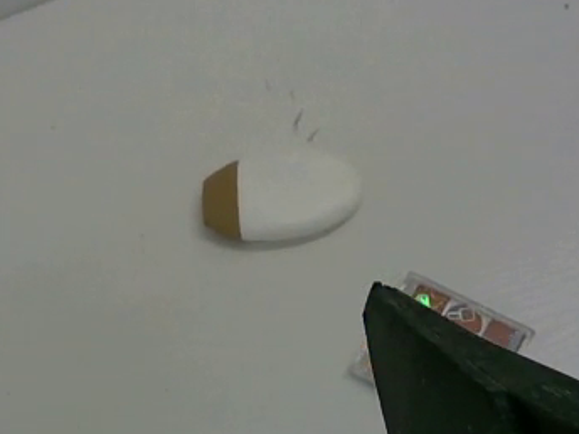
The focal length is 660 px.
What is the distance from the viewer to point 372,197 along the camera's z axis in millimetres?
418

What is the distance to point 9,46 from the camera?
552mm

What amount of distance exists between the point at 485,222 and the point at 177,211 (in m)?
0.19

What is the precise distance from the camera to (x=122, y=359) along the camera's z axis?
396 mm

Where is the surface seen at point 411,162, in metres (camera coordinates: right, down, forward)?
(0.075, -0.034, 0.425)

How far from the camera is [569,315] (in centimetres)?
36.4

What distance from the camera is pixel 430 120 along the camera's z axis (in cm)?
43.7

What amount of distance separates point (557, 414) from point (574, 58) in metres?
0.41

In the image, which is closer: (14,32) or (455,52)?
(455,52)

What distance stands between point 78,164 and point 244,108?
0.13 metres

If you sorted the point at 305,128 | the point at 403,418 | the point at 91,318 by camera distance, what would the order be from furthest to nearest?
the point at 305,128, the point at 91,318, the point at 403,418

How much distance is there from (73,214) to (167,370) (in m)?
0.14

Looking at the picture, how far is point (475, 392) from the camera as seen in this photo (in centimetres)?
9.4

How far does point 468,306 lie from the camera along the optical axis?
1.227 ft

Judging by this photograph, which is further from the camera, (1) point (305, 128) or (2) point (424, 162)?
(1) point (305, 128)

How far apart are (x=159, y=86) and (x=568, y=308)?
0.32 meters

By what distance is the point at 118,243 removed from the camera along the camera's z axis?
1.430ft

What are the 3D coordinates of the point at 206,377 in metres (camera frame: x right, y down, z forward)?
(-0.049, 0.093, 0.381)

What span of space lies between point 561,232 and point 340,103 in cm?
16.0

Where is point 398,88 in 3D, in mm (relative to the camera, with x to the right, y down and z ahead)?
(71, -86, 454)

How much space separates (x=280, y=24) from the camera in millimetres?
501

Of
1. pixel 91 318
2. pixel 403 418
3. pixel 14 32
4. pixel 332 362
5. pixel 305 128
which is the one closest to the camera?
pixel 403 418

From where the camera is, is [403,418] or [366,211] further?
[366,211]
